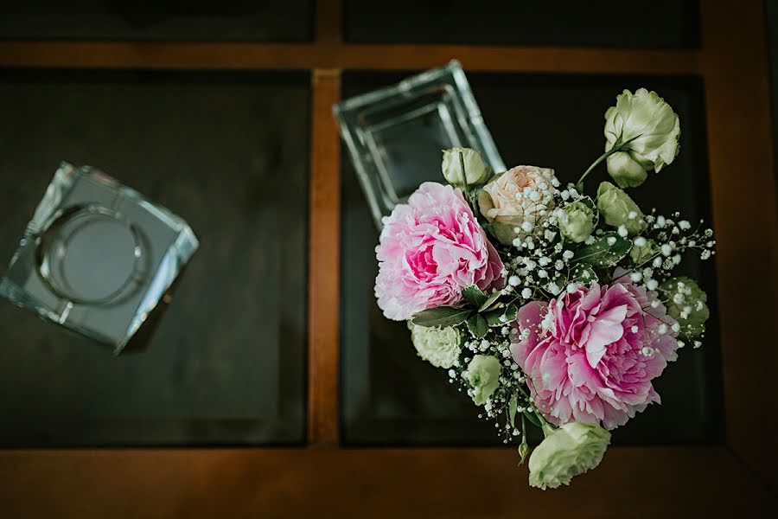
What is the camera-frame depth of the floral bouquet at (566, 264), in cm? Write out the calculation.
Edge pixels: (415, 347), (679, 118)
Real span across the line of sight ≈ 23.8 cm
Span in the image = √((679 − 415)² + (347 − 118)²) = 349 px
Focal length ≈ 590 px
Distance from the camera = focal length × real span ÷ span in the image = 590 × 23.8 ÷ 349 = 40.2 cm
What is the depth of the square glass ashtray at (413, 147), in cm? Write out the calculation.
Edge pixels: (352, 166), (481, 111)
Real span across the line of sight ≈ 16.2 cm
Span in the image = √((481 − 352)² + (166 − 111)²) = 140 px
Distance from the camera = focal length × real span ÷ span in the image = 590 × 16.2 ÷ 140 = 68.3 cm
